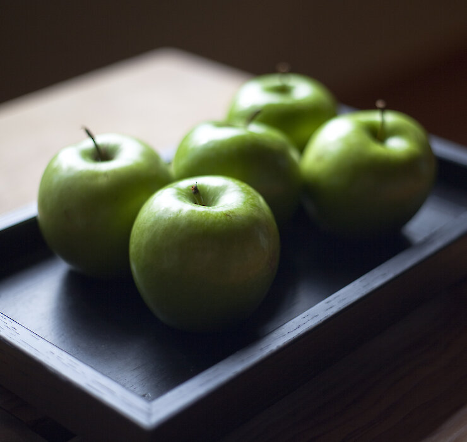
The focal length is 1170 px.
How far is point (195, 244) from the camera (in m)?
0.615
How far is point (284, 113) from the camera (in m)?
0.759
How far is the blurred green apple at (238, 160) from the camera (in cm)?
68.7
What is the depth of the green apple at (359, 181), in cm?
70.1
